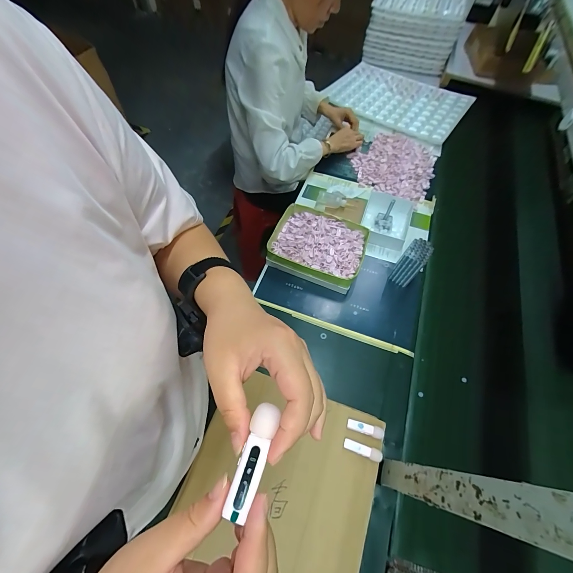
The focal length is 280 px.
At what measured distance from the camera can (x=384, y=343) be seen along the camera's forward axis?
64.6 centimetres

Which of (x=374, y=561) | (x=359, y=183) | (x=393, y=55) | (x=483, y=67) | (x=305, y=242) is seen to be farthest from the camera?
(x=393, y=55)

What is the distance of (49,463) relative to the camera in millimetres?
169

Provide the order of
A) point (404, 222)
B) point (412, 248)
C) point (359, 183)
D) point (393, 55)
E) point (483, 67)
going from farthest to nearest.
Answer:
1. point (393, 55)
2. point (483, 67)
3. point (359, 183)
4. point (404, 222)
5. point (412, 248)

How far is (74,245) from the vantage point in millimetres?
180

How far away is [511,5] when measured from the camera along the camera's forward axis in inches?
42.45

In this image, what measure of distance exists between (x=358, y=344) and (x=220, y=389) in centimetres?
50.5

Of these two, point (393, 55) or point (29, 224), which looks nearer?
point (29, 224)

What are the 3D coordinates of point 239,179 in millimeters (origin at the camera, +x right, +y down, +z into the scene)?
(-183, -416, 1092)

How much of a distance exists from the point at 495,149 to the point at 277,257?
77.5cm

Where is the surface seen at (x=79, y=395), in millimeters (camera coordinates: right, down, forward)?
(-136, 72, 184)

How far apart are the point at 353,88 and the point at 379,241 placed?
0.770m

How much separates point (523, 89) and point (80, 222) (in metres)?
1.441

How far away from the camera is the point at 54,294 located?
17.0cm

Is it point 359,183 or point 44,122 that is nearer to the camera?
point 44,122

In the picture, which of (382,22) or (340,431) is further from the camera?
(382,22)

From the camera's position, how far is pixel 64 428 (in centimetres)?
17.7

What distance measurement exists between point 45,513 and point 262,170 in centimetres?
84.3

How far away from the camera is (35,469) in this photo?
0.163 meters

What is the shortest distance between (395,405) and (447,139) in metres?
0.913

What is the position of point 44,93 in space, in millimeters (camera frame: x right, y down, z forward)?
(-140, -111, 161)

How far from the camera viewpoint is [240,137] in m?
0.945

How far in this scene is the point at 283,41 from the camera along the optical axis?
0.731 m
